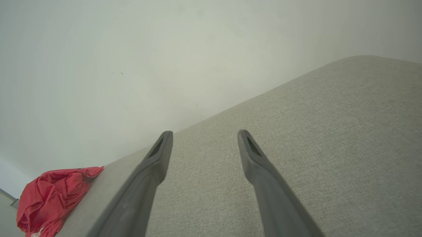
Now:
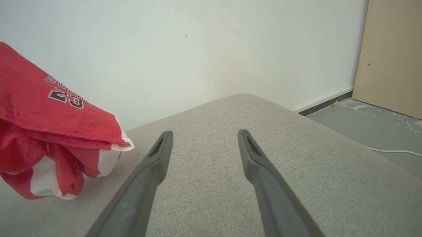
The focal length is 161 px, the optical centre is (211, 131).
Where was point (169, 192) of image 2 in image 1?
[300, 179]
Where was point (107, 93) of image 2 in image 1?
[196, 81]
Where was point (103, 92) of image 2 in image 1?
[193, 81]
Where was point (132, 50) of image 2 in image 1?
[216, 32]
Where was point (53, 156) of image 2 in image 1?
moved
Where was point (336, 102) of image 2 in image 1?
out of view
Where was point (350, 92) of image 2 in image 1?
out of view
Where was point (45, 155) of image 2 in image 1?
moved
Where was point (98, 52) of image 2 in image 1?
[186, 41]
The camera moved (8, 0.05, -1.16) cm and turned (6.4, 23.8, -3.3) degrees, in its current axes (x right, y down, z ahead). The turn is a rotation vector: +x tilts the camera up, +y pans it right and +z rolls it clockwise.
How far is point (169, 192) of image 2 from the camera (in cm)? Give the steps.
Match in image 1: (300, 179)
Lens distortion: small
With the camera's turn undone = (300, 179) rotated by (-6.4, -23.8, 3.3) degrees = (224, 195)
Shift in x = 224 - 169 = 55 px
Pixels from centre = 224 - 211 = 13 px
Depth = (focal length × move right - pixels from centre × move ahead) / shift = (161 × 8 - 13 × (-1.16)) / 55 = (1288 - (-15.08)) / 55 = 1303.08 / 55 = 23.7 cm
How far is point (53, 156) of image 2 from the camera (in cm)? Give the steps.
Match in image 1: it moved, so can't triangulate
Depth ≈ 19.1 cm
